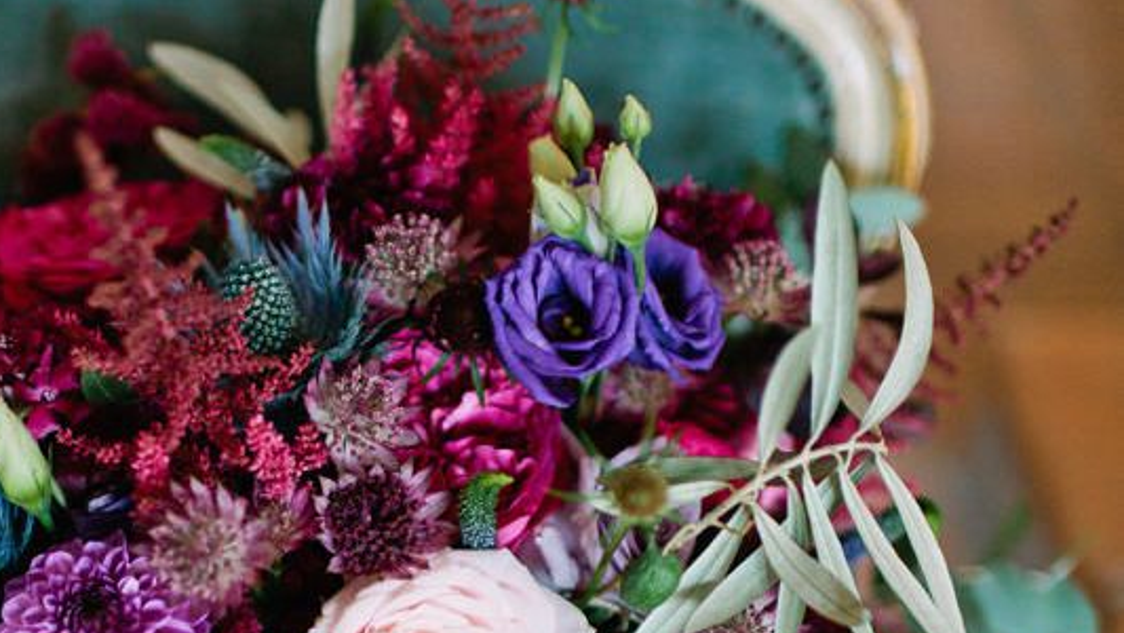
> is point (443, 625) behind point (713, 216) depth-wise
(Y/N)
N
> depth of the red astilbe plume at (186, 368)
Use cm. Round it.
53 centimetres
> Depth to point (616, 275), please. Use cm. Round it.
56 centimetres
> Need depth of point (462, 389) from the camera. Use cm. Round it.
59 centimetres
> Checking: how far is the red astilbe plume at (186, 368) from point (443, 625) in cm? Round it.
10 centimetres
> Quick check: how far is point (616, 275) from point (462, 389) in cm? Round it.
6 centimetres
